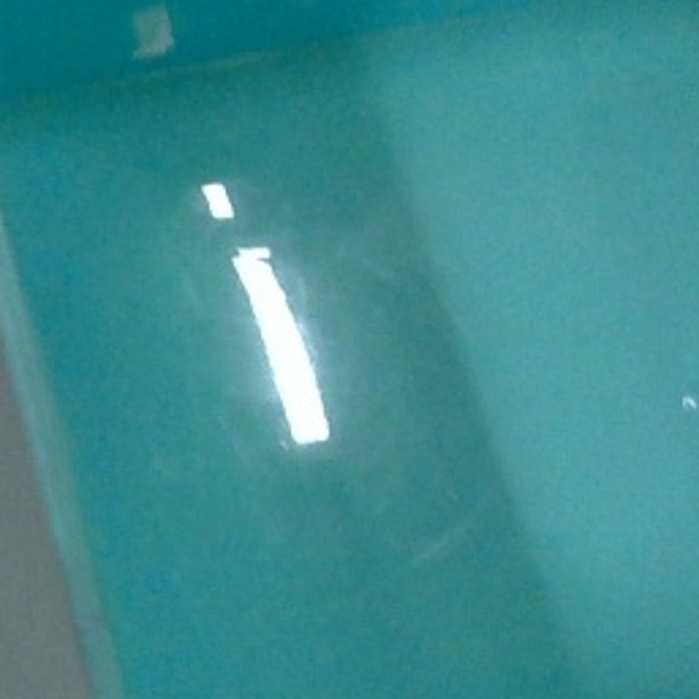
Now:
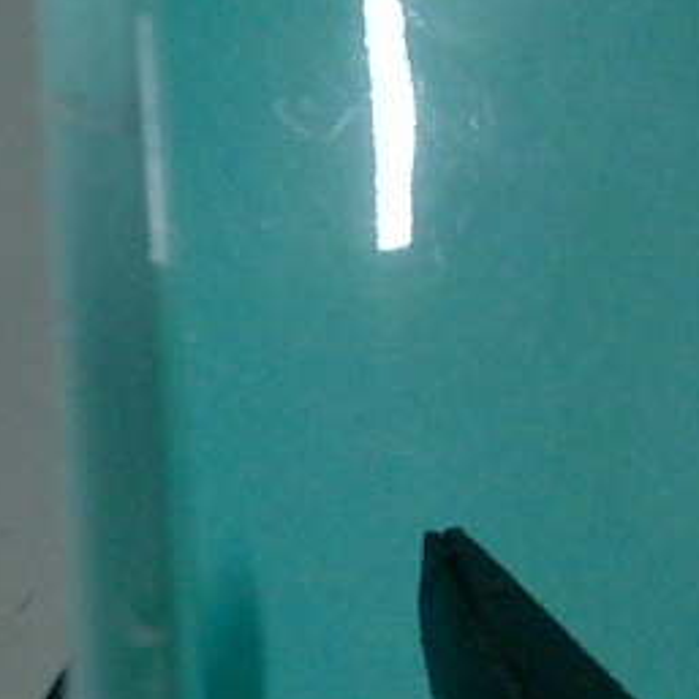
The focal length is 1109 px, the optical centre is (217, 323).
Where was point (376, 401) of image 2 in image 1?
[265, 651]
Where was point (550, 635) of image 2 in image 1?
on the gripper
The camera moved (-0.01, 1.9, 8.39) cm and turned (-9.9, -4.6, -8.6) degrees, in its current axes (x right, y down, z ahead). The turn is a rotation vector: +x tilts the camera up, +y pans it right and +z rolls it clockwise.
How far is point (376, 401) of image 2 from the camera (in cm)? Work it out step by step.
Match in image 1: (265, 651)
Lens distortion: small
With the camera's turn undone = (265, 651) rotated by (9.9, 4.6, 8.6) degrees = (317, 462)
Shift in y = 462 - 401 = 61 px
Pixels from centre = 462 - 323 = 139 px
Depth = (focal length × move down - pixels from centre × move ahead) / shift = (1109 × 1.9 - 139 × 8.39) / 61 = (2107.1 - 1166.21) / 61 = 940.89 / 61 = 15.4 cm
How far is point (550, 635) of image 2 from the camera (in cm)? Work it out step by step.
Match in image 1: it moves with the camera, so can't triangulate
Estimated depth ≈ 8.4 cm
